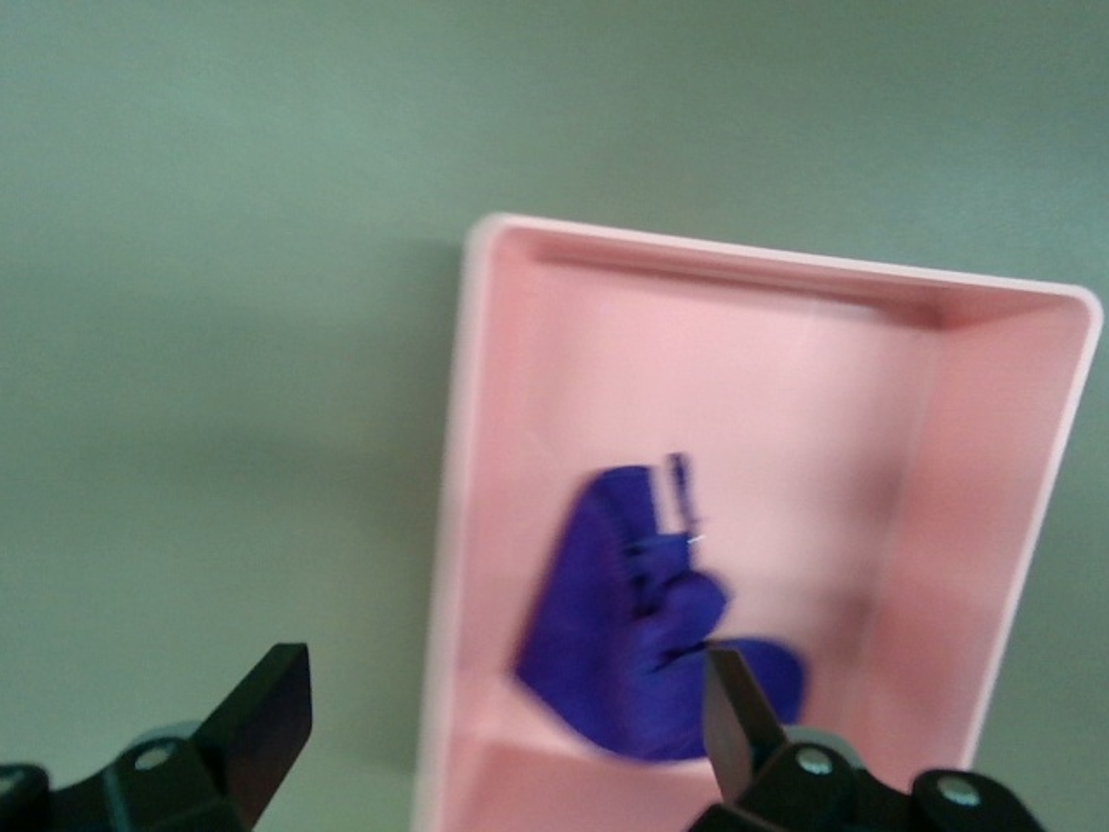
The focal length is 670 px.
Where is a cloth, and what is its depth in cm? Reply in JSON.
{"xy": [635, 642], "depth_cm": 34.3}
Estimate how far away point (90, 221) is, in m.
0.371
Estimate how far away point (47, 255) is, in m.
0.377
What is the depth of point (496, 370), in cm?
31.2
